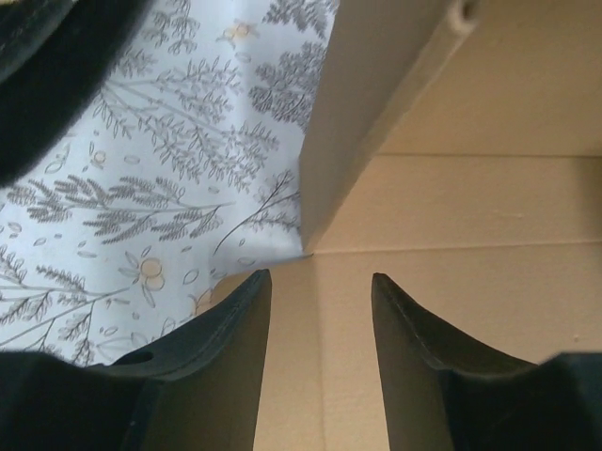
Q: How far are the point at (62, 185) and the point at (247, 331) from each other?
(A) 17 cm (B) 28 cm (C) 44 cm
A: A
Q: Can you tell how far the point at (247, 331) is from the camera?
(A) 7 cm (B) 10 cm (C) 5 cm
A: B
Q: is the point at (443, 352) behind the point at (62, 185) depth-wise
(A) No (B) Yes
A: A
Q: How much is the distance from the point at (474, 332) to the point at (265, 204)?
(A) 4 cm (B) 7 cm (C) 15 cm
A: C
Q: Report the point-to-point distance between the point at (84, 182) and the point at (443, 352).
(A) 5 cm (B) 13 cm (C) 21 cm (D) 8 cm
A: C
